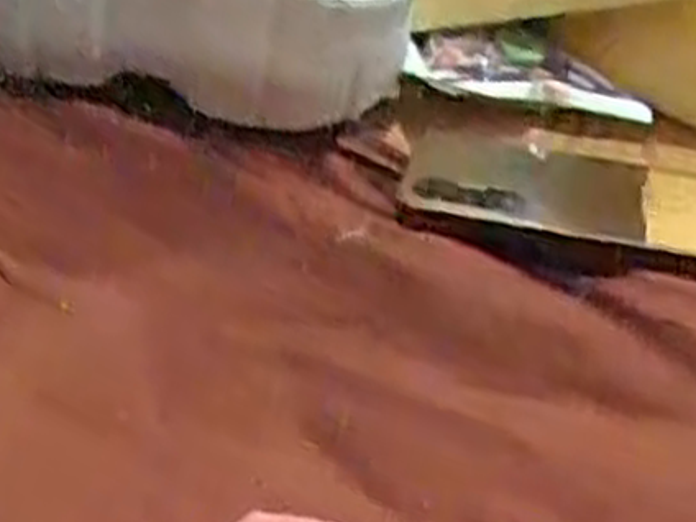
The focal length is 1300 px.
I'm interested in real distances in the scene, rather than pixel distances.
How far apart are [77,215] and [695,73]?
0.282m

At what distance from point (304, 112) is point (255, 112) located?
0.021 metres

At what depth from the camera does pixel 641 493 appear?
385mm

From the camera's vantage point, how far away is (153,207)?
0.500 metres

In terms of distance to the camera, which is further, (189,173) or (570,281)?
(189,173)

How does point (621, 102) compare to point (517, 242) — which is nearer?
point (517, 242)

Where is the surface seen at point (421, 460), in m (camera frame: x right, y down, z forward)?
(0.022, 0.061, 0.398)

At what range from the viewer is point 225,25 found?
21.14 inches

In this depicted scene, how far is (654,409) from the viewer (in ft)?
1.373

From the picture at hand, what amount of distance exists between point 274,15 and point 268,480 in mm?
217

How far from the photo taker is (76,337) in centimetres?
43.3

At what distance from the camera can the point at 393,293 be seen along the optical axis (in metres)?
0.461

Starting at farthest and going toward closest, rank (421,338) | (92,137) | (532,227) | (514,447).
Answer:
(92,137), (532,227), (421,338), (514,447)

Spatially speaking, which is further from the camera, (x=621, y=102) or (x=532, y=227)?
(x=621, y=102)

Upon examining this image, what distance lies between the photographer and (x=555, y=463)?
1.300 feet

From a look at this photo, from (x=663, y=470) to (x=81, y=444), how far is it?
0.177 m

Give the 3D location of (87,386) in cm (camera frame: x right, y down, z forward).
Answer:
(-8.2, 3.9, 41.7)

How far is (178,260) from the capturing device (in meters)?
0.472

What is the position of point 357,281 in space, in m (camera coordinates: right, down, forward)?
(0.003, 0.007, 0.466)

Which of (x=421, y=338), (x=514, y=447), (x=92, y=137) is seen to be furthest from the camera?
(x=92, y=137)

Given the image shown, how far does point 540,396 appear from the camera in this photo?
1.378 ft

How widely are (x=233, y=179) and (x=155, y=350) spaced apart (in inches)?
4.57

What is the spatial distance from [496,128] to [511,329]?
0.142 meters
